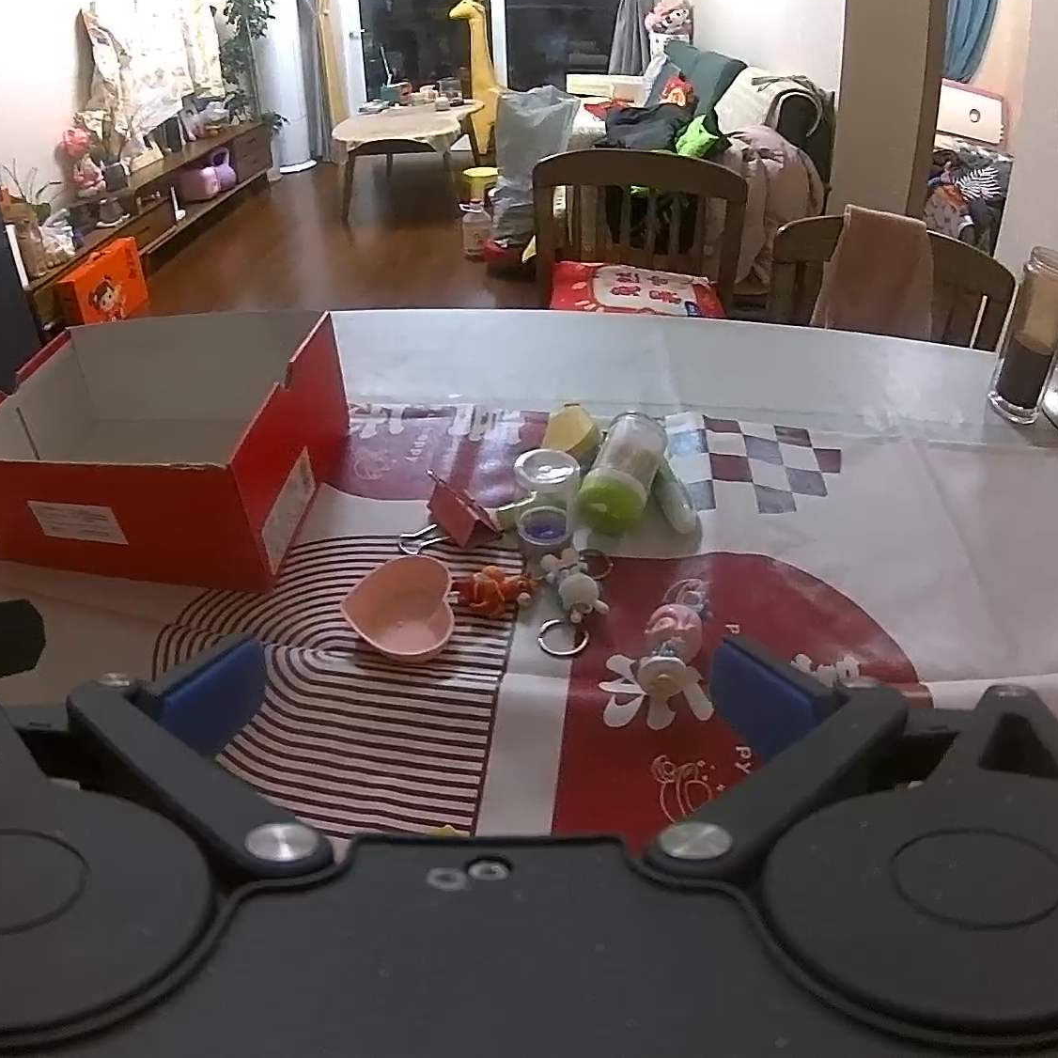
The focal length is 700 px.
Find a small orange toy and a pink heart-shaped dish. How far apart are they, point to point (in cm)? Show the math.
Small orange toy: at (497, 589), depth ≈ 43.1 cm
Pink heart-shaped dish: at (403, 610), depth ≈ 42.3 cm
Offset across the image ≈ 5.9 cm
Depth offset = 43.1 − 42.3 = 0.8 cm
Straight-line distance = √(offset across the image² + depth offset²) = √(5.9² + 0.8²) = 6.0 cm
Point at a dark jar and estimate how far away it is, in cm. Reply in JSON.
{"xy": [1037, 345], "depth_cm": 54.0}
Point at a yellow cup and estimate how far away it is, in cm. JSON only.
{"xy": [574, 429], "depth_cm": 53.5}
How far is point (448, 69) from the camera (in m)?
4.393
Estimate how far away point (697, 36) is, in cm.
379.6
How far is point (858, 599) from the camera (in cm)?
41.7
